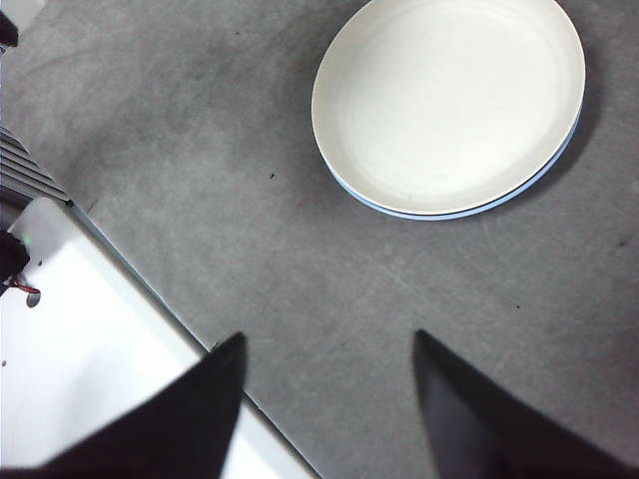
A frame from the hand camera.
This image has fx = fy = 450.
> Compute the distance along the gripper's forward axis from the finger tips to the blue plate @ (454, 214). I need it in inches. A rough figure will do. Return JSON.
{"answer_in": 8}
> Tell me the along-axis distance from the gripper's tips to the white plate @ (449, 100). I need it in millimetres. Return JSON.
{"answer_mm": 277}
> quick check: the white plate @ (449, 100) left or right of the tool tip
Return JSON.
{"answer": "right"}
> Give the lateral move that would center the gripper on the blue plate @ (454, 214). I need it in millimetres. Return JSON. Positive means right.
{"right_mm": 91}
